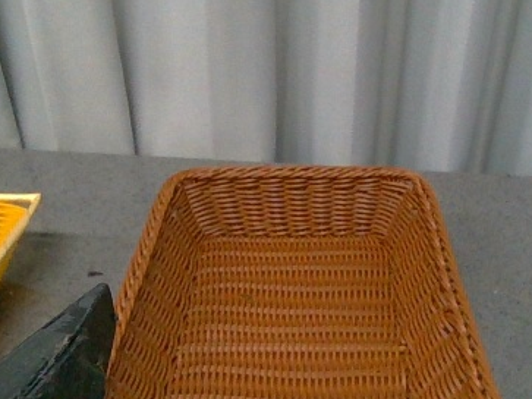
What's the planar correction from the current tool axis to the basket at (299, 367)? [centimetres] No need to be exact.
1 centimetre left, then 26 centimetres down.

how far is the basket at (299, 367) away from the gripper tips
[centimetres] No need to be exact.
34 centimetres.

